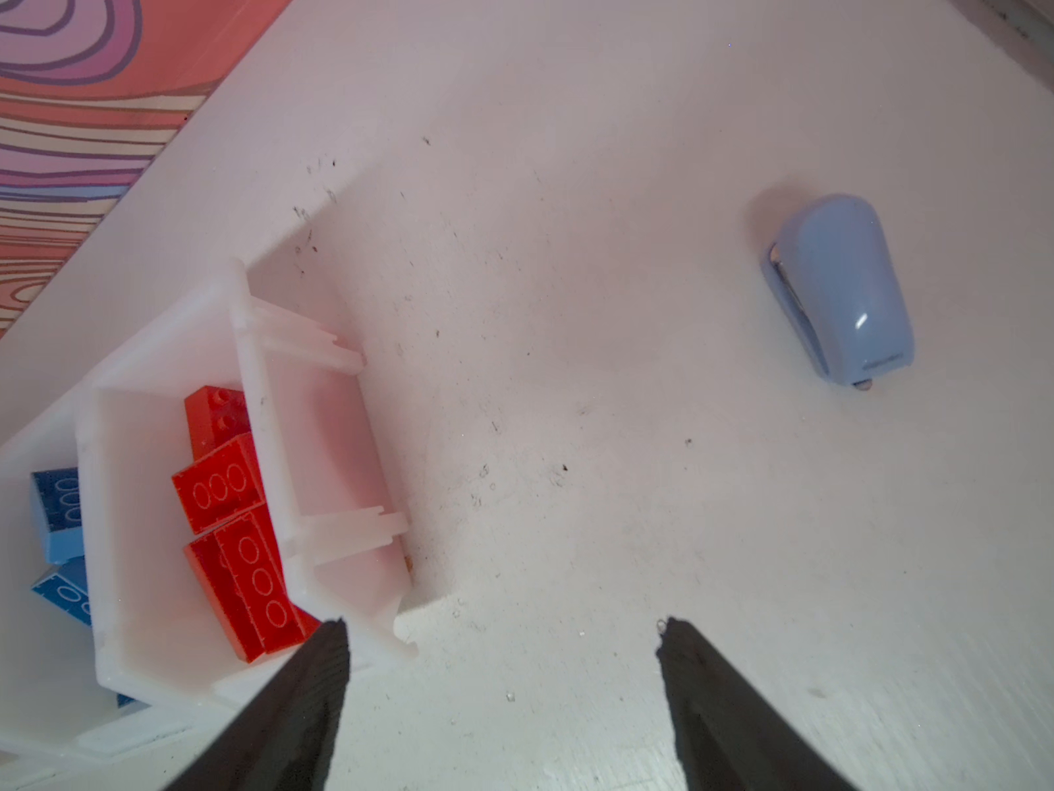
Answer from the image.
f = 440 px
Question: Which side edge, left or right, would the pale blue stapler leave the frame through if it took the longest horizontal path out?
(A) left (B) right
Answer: (A) left

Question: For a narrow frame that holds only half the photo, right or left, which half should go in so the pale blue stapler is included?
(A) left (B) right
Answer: (B) right

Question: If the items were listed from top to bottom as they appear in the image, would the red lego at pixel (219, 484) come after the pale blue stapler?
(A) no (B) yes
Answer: (B) yes

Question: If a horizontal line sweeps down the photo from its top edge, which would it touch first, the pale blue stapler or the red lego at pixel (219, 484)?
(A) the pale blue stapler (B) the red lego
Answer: (A) the pale blue stapler

